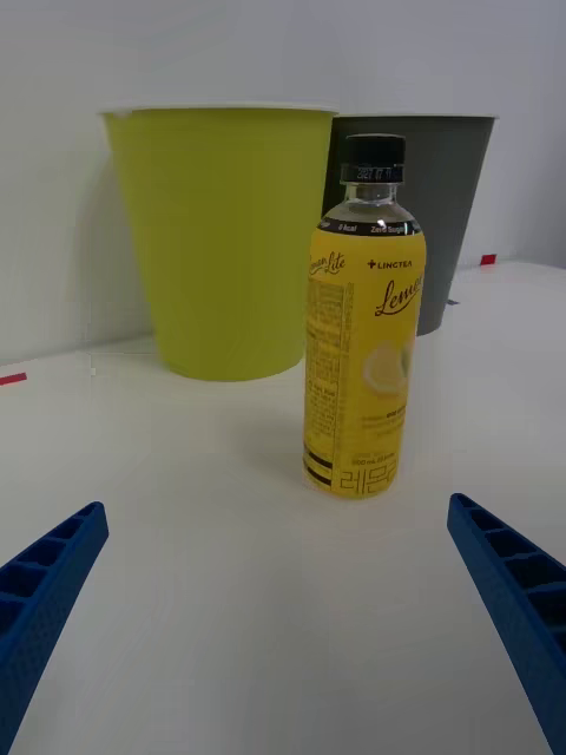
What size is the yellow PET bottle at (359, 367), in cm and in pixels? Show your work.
Physical size ≈ 20.3 cm
Opposite edges: (351, 498), (376, 134)
Size in the image = √((376 - 351)² + (498 - 134)²) = 365 px
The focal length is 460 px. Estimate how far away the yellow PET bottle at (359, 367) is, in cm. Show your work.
Depth = focal length × physical size / size in the image = 460 × 20.3 / 365 = 25.6 cm
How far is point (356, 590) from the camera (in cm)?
23.3
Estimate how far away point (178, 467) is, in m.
0.322
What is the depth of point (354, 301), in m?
0.233
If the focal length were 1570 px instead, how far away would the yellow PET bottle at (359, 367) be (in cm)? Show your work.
Depth = focal length × physical size / size in the image = 1570 × 20.3 / 365 = 87.3 cm
